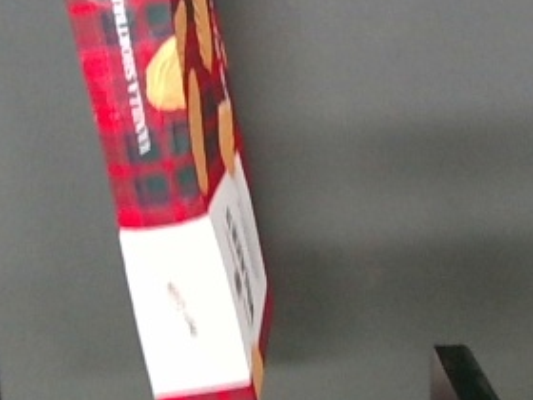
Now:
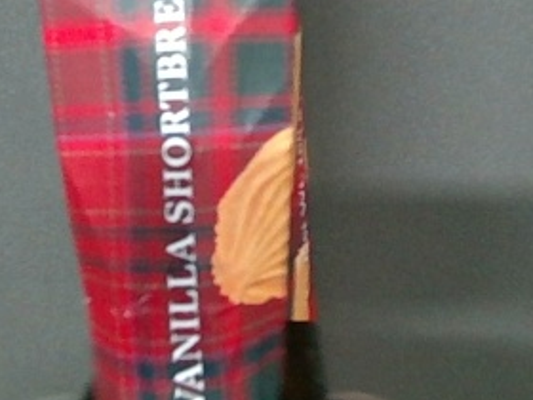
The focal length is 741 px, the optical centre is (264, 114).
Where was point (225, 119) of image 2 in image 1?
[145, 36]
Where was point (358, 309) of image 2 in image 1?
[265, 139]
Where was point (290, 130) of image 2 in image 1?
[174, 37]
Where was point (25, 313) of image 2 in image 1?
[76, 156]
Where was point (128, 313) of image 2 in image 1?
[116, 116]
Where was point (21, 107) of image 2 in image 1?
[62, 38]
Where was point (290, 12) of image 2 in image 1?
out of view
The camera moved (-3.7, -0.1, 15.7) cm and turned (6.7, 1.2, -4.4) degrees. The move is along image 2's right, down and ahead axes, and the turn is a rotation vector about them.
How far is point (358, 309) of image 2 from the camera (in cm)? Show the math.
Same point in image 1: (265, 139)
Lens distortion: small
With the camera's turn undone = (265, 139) rotated by (-6.7, -1.2, 4.4) degrees = (244, 226)
Parallax in x = 244 - 358 = -114 px
Pixels from centre = 244 - 264 = -20 px
Depth = (focal length * move right - pixels from centre * move ahead) / parallax = (741 * (-3.7) - (-20) * 15.7) / (-114) = (-2741.7 - (-314)) / (-114) = -2427.7 / (-114) = 21.3 cm
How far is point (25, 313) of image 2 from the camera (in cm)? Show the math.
Same point in image 1: (76, 156)
Lens distortion: small
With the camera's turn undone = (76, 156) rotated by (-6.7, -1.2, 4.4) degrees = (51, 229)
Parallax in y = 229 - 313 = -84 px
Pixels from centre = 229 - 114 = 115 px
Depth = (focal length * move down - pixels from centre * move ahead) / parallax = (741 * (-0.1) - 115 * 15.7) / (-84) = (-74.1 - 1805.5) / (-84) = -1879.6 / (-84) = 22.4 cm
